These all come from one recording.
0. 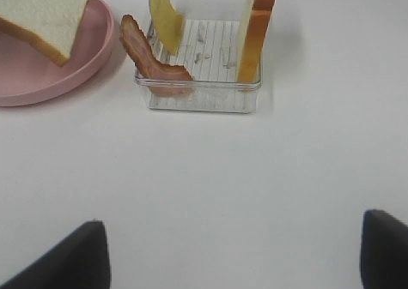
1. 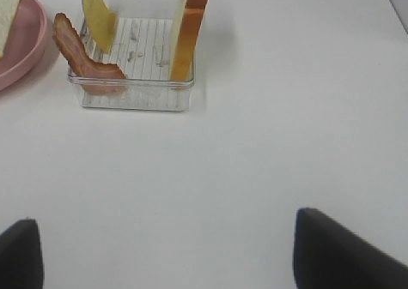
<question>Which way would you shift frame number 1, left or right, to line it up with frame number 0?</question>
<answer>right</answer>
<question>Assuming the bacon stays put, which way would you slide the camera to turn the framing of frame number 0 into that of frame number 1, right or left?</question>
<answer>right</answer>
